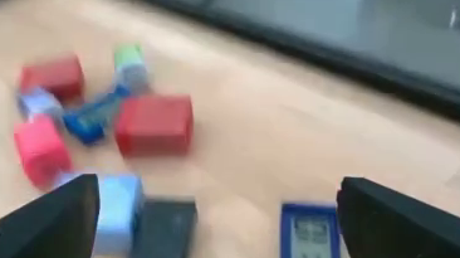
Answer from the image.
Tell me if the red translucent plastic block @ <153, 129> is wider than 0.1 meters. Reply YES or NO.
NO
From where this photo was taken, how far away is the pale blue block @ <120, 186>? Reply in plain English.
The range from the camera to the pale blue block @ <120, 186> is 0.268 meters.
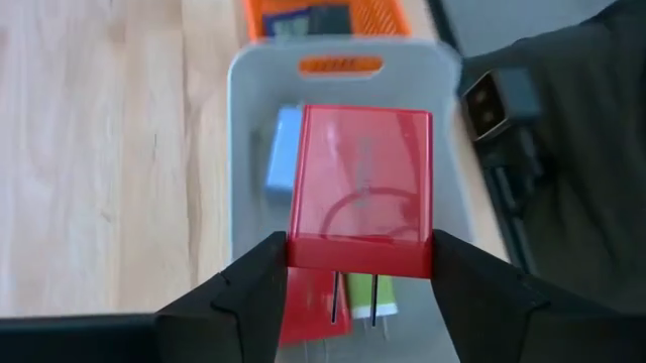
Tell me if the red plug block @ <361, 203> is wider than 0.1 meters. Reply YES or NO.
NO
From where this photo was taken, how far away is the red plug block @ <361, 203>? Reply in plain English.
The range from the camera to the red plug block @ <361, 203> is 0.096 meters.
